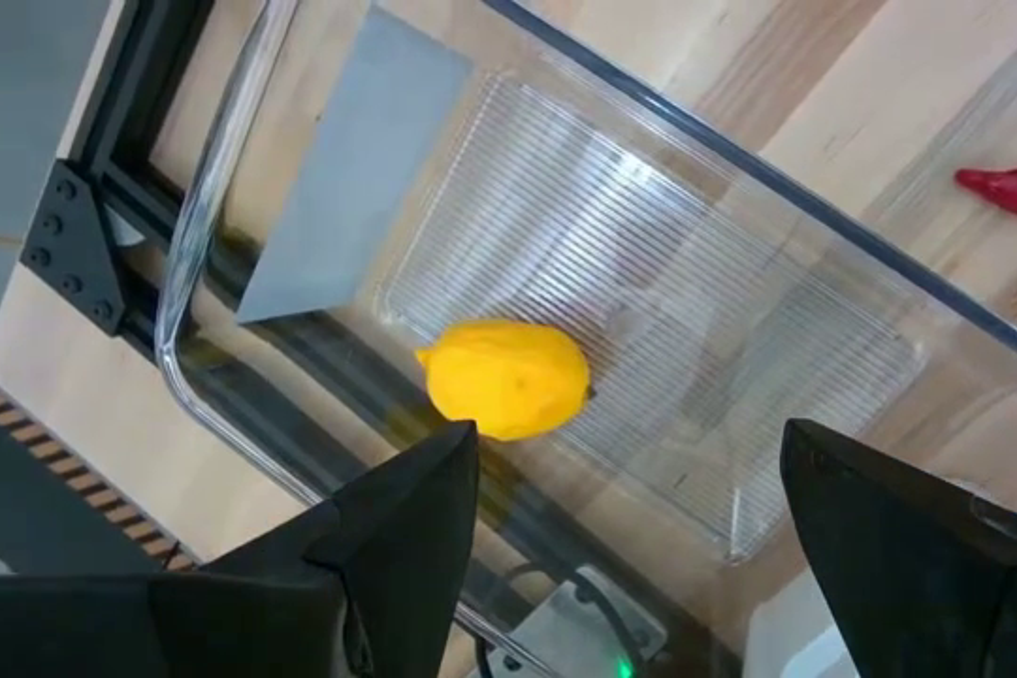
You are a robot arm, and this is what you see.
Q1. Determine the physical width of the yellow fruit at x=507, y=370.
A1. 63 mm

